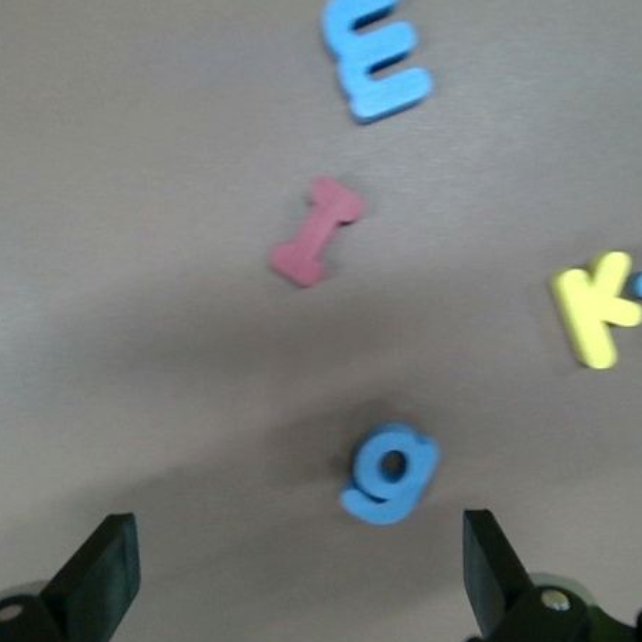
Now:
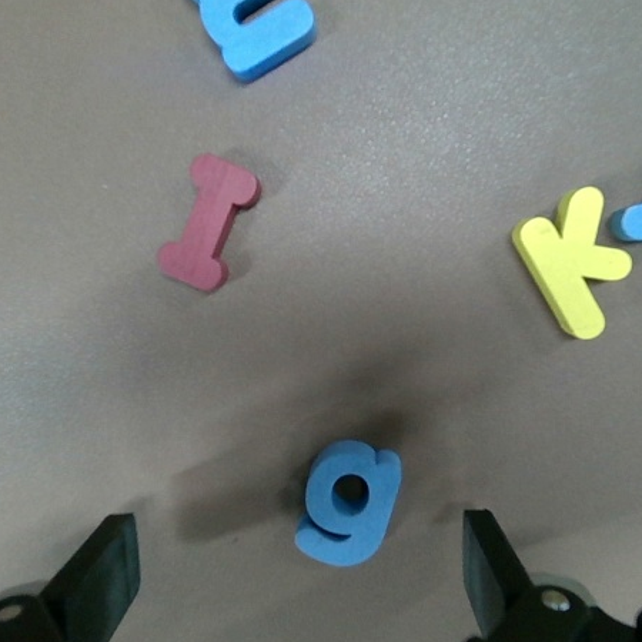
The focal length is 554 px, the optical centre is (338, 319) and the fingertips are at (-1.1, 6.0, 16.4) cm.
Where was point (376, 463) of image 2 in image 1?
[418, 444]
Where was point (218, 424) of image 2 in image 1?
[294, 396]
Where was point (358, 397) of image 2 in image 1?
[411, 389]
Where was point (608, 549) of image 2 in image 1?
[586, 536]
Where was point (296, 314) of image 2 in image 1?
[372, 315]
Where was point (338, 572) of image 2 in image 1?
[372, 529]
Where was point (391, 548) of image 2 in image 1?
[418, 514]
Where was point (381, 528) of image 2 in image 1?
[413, 497]
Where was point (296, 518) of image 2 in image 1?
[343, 481]
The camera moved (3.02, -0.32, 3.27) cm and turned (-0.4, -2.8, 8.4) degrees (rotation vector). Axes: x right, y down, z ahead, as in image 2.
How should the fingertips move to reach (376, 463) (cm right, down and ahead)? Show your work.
In image 1: (418, 444)
Lens distortion: small
Corrected for the turn = (418, 444) rotated by (0.4, 2.8, -8.4) degrees = (463, 426)
Parallax in x = 463 - 376 = 87 px
Pixels from centre = 463 - 338 = 125 px
Depth = (focal length * move right - pixels from centre * move ahead) / parallax = (554 * 3.02 - 125 * 3.27) / 87 = (1673.08 - 408.75) / 87 = 1264.33 / 87 = 14.5 cm
Right of the camera = (x - centre x) * depth / focal length = (376 - 338) * 14.5 / 554 = 1.0 cm
Down from the camera = (y - centre y) * depth / focal length = (463 - 319) * 14.5 / 554 = 3.8 cm
From the fingertips = (right, down, depth) - fingertips = (1.0, 3.8, 14.5) - (-1.1, 6.0, 16.4) = (2.1, -2.2, -1.9) cm
Would closing now pinch that exact spot? no
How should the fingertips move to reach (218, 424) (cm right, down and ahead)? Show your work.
In image 1: (294, 396)
Lens distortion: small
Corrected for the turn = (294, 396) rotated by (0.4, 2.8, -8.4) degrees = (332, 396)
Parallax in x = 332 - 218 = 114 px
Pixels from centre = 332 - 338 = -6 px
Depth = (focal length * move right - pixels from centre * move ahead) / parallax = (554 * 3.02 - (-6) * 3.27) / 114 = (1673.08 - (-19.62)) / 114 = 1692.7 / 114 = 14.8 cm
Right of the camera = (x - centre x) * depth / focal length = (218 - 338) * 14.8 / 554 = -3.2 cm
Down from the camera = (y - centre y) * depth / focal length = (424 - 319) * 14.8 / 554 = 2.8 cm
From the fingertips = (right, down, depth) - fingertips = (-3.2, 2.8, 14.8) - (-1.1, 6.0, 16.4) = (-2.1, -3.2, -1.6) cm
Would closing now pinch that exact spot? no
